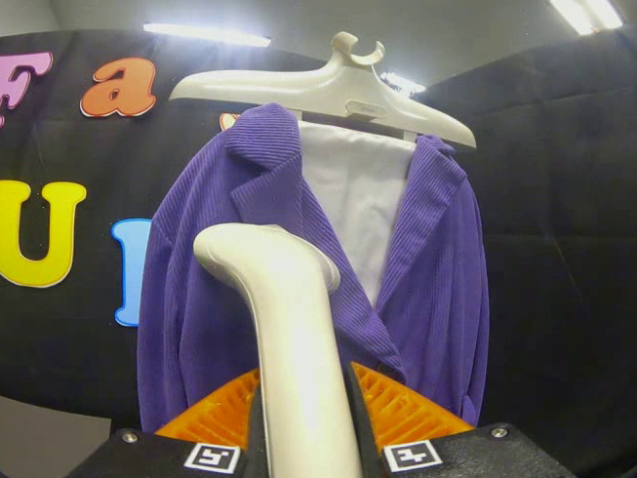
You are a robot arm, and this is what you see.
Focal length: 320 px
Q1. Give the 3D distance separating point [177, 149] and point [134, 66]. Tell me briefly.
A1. ~340 mm

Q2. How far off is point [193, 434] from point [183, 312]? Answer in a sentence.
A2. It's about 165 mm.

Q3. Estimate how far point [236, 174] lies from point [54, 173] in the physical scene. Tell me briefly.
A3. Roughly 693 mm in a straight line.

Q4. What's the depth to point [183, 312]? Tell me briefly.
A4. About 228 mm from the camera.

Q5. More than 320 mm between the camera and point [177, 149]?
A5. yes

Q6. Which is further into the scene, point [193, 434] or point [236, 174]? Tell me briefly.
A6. Probably point [236, 174].

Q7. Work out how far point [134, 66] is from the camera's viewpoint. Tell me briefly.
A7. Estimated at 668 mm.

